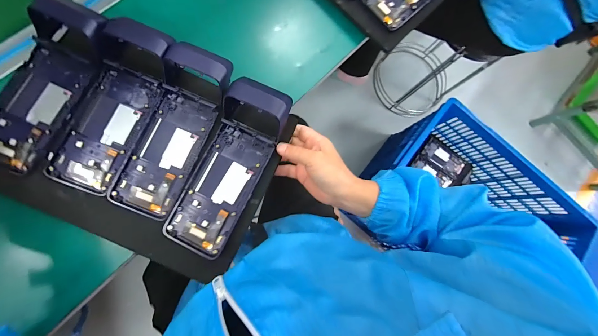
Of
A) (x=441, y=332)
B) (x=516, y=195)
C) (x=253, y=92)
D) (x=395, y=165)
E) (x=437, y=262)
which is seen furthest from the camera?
(x=516, y=195)

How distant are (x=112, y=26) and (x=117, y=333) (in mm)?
1221

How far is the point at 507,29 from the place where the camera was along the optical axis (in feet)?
2.225

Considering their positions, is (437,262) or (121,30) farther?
(121,30)

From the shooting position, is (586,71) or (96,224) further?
(586,71)

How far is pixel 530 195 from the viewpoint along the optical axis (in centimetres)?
100.3

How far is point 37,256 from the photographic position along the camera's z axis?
1.069 ft

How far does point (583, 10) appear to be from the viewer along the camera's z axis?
1.890 ft

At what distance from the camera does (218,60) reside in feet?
1.081

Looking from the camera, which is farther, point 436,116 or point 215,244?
point 436,116

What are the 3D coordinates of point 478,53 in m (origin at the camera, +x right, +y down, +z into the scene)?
(0.579, -0.372, 0.826)

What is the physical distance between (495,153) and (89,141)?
1.157 metres

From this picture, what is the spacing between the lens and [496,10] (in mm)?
658

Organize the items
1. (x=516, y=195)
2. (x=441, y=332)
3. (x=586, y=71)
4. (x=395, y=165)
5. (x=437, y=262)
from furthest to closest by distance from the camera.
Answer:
(x=586, y=71) → (x=516, y=195) → (x=395, y=165) → (x=437, y=262) → (x=441, y=332)

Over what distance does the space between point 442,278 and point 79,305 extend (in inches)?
16.65

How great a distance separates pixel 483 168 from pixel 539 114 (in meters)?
0.862

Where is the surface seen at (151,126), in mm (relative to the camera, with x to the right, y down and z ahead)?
(-200, -57, 347)

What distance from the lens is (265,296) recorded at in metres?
0.225

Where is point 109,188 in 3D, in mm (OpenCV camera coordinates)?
(-242, 26, 327)

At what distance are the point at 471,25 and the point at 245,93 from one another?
2.540ft

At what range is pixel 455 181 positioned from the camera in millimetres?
995

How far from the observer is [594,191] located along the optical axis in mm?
1608

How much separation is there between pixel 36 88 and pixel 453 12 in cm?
96.2
